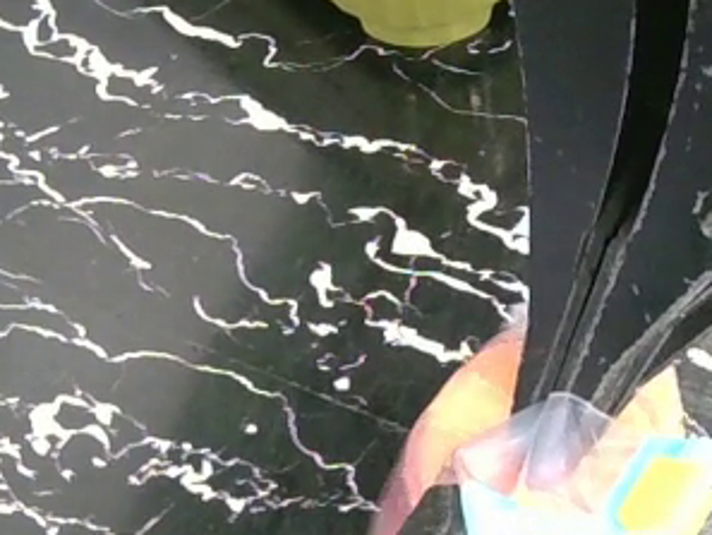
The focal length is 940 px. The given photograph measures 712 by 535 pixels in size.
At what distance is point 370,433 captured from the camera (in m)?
0.448

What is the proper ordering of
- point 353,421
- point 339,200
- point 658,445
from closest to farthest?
point 658,445 < point 353,421 < point 339,200

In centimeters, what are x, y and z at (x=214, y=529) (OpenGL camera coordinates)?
(-6.7, -12.4, -44.2)

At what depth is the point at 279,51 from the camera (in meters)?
0.535

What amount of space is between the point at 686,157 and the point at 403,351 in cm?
34.3

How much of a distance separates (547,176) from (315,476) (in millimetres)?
324

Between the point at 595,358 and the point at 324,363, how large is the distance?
1.041 feet

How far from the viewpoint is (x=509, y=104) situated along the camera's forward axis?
1.651 feet

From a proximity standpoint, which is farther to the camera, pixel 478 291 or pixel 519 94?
pixel 519 94

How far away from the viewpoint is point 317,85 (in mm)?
524

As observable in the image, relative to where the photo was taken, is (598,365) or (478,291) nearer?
(598,365)

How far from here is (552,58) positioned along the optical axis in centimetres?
13.0

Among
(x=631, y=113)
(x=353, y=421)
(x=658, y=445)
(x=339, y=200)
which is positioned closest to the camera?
(x=631, y=113)

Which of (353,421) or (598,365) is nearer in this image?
(598,365)

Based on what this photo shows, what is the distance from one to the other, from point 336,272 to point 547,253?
33.2cm

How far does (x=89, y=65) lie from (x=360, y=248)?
0.187 m

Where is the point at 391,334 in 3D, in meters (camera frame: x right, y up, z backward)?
(0.018, -0.034, -0.465)

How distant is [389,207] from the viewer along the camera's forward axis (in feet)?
1.612

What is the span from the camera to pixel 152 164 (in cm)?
52.1

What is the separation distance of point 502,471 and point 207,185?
14.88 inches

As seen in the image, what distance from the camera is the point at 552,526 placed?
0.139 m

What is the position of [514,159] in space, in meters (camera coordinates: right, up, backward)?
(0.083, 0.055, -0.491)

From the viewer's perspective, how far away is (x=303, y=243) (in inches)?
19.32
